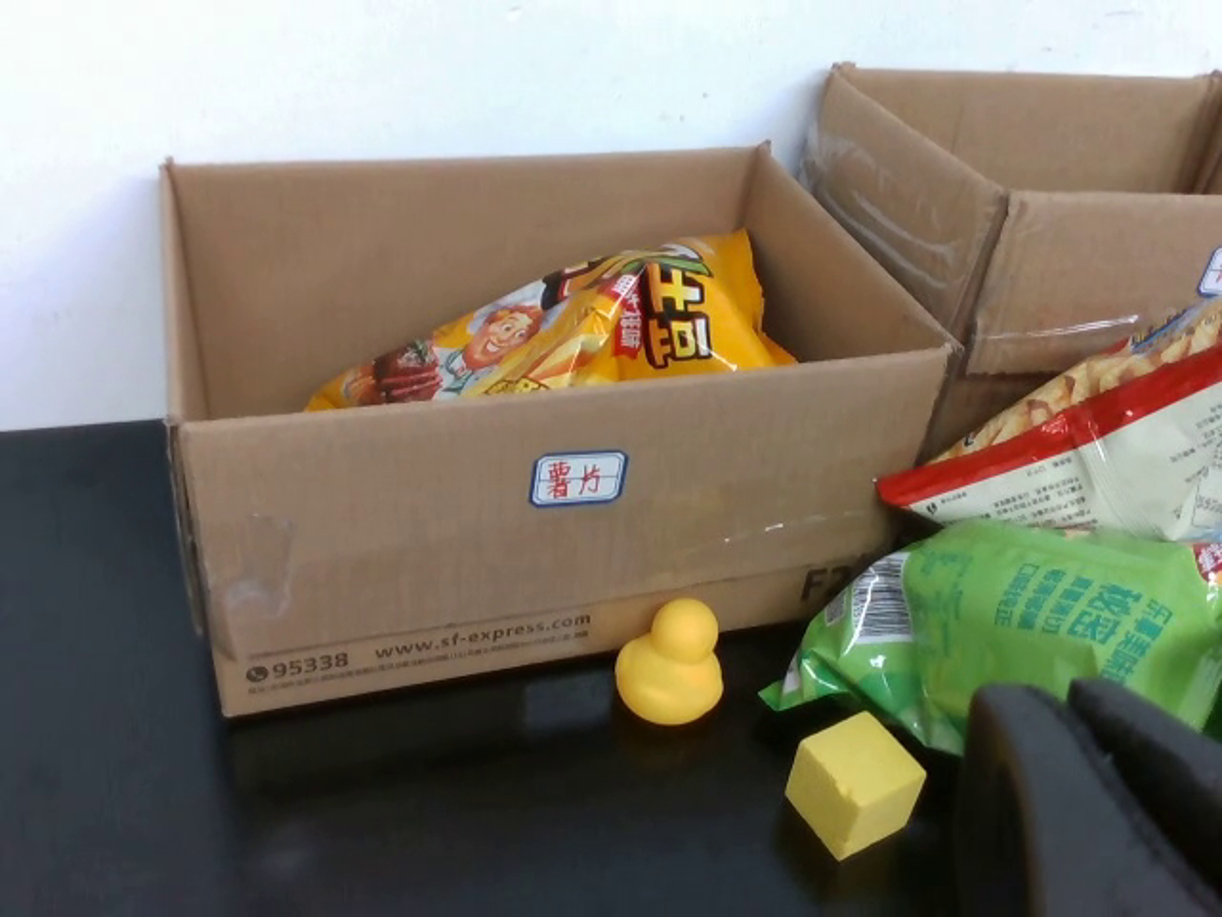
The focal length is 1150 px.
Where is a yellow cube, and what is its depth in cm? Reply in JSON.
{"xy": [852, 780], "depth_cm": 45.5}
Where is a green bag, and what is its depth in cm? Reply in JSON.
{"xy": [1032, 621], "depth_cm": 43.0}
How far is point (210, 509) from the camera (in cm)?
41.0
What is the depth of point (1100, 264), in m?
0.510
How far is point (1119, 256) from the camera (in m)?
0.509
